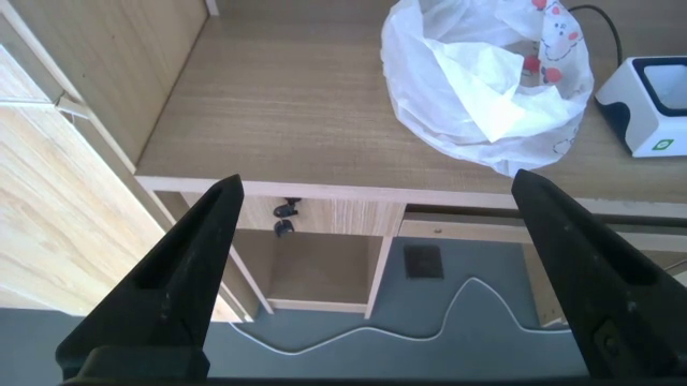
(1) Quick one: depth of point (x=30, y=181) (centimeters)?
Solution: 39.1
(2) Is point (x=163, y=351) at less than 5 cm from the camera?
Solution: no
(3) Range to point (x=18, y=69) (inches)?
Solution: 10.5
